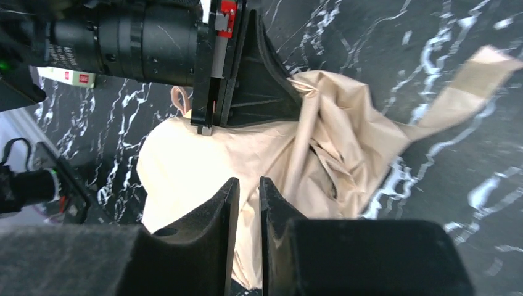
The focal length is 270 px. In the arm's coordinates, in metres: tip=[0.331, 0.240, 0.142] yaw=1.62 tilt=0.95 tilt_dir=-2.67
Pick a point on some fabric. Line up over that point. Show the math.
Fabric: at (324, 155)
Spot straight below the gripper: (287, 172)
Error right in the picture ~ 0.019 m
Error up in the picture ~ 0.010 m
Picture right, in the arm's axes = (cos(yaw), sin(yaw)) = (cos(1.62), sin(1.62)) = (-0.049, 0.999)
Picture up, in the arm's axes = (-sin(yaw), cos(yaw)) = (-0.999, -0.049)
Move = error right * picture right + error up * picture up = 0.019 * (-0.049, 0.999) + 0.010 * (-0.999, -0.049) = (-0.011, 0.018) m
New position = tip + move = (0.331, 0.240) + (-0.011, 0.018) = (0.320, 0.258) m
Distance to move = sqrt((-0.011)**2 + 0.018**2) = 0.021 m
Lined up before the move (within 0.02 m)? 0.021 >= 0.02, so no
